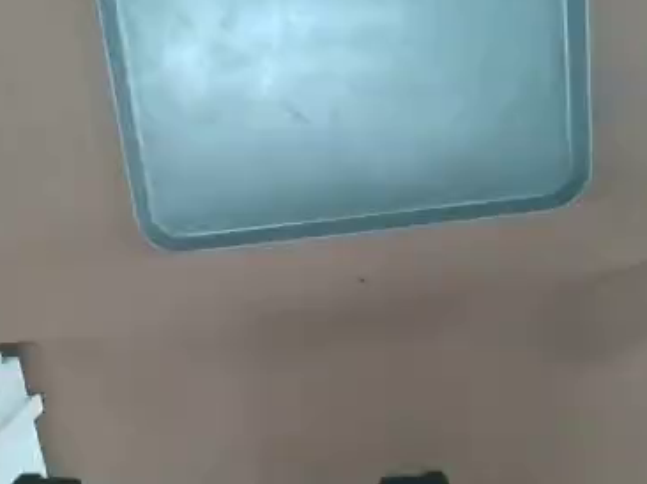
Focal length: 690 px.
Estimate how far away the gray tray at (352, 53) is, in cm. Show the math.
Actual size ≈ 35.4 cm
Edge pixels: (114, 90), (585, 23)
Apparent size = √((585 − 114)² + (90 − 23)²) = 476 px
Depth = focal length × actual size ÷ apparent size = 690 × 35.4 ÷ 476 = 51.3 cm
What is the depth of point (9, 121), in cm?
53.8
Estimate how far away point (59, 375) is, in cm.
58.7
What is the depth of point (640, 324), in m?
0.547
